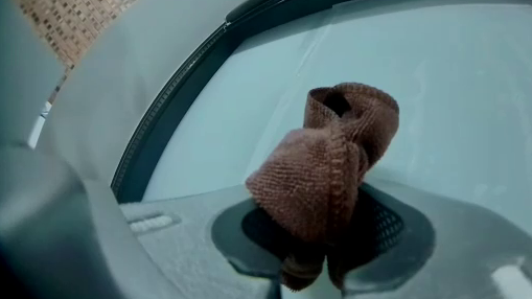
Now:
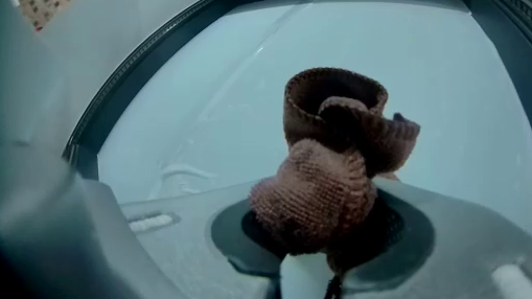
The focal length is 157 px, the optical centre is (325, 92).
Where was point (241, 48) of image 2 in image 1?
[254, 113]
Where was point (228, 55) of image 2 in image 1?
[240, 125]
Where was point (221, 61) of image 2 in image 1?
[233, 134]
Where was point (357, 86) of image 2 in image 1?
moved
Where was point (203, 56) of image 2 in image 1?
[214, 122]
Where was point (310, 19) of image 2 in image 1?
[337, 53]
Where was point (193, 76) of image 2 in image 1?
[207, 156]
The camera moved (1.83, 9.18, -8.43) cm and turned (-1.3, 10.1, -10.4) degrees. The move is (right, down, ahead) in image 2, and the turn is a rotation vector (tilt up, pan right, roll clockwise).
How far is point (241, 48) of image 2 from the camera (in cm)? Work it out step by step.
In image 1: (254, 113)
Lens distortion: too large to triangulate
Depth ≈ 28.9 cm
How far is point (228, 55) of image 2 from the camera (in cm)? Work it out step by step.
In image 1: (240, 125)
Lens distortion: too large to triangulate
Depth ≈ 28.3 cm
